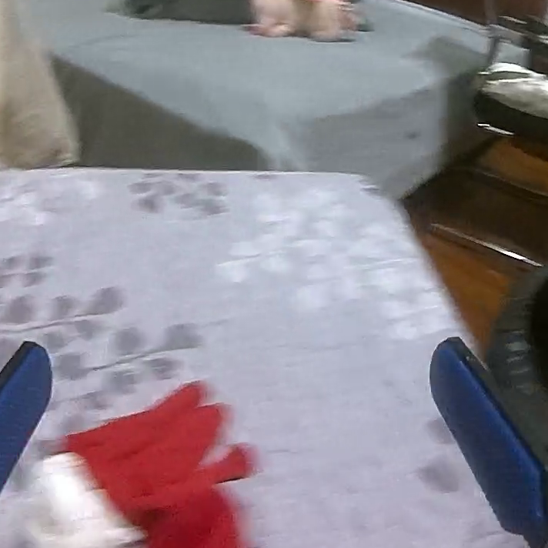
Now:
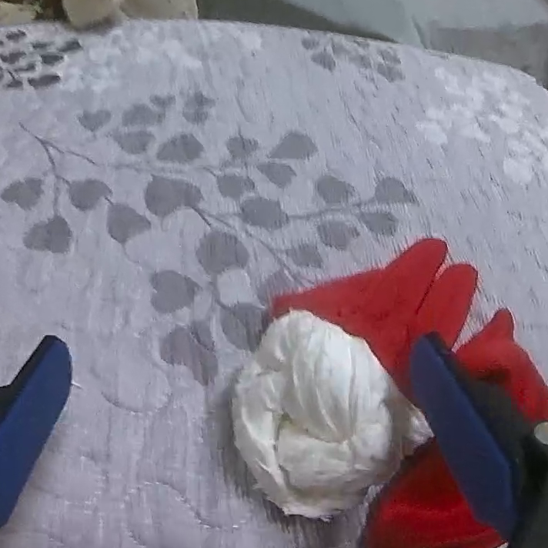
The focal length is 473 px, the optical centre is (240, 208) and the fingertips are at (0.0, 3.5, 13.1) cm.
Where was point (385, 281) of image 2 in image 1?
[140, 426]
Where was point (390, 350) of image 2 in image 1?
[126, 484]
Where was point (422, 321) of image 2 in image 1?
[161, 459]
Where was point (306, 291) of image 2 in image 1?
[85, 432]
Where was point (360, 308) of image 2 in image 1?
[111, 451]
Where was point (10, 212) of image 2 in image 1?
out of view
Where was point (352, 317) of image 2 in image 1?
[101, 459]
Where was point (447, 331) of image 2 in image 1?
[181, 466]
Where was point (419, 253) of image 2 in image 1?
[177, 399]
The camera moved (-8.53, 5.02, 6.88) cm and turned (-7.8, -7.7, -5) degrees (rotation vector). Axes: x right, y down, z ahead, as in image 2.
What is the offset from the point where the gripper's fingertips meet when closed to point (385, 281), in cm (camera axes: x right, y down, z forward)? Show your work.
In image 1: (140, 426)
Lens distortion: too large to triangulate
Estimated depth ≈ 17.7 cm
Right of the camera ≈ 5.6 cm
Down from the camera ≈ 2.8 cm
Offset = (right, down, depth) − fingertips = (5.6, 2.8, 17.7) − (0.0, 3.5, 13.1) = (5.6, -0.7, 4.6) cm
Between the fingers? no
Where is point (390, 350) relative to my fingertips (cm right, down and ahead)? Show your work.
In image 1: (126, 484)
Lens distortion: too large to triangulate
Estimated depth ≈ 14.0 cm
Right of the camera ≈ 4.8 cm
Down from the camera ≈ 4.5 cm
Offset = (right, down, depth) − fingertips = (4.8, 4.5, 14.0) − (0.0, 3.5, 13.1) = (4.8, 1.0, 0.9) cm
Between the fingers? maybe
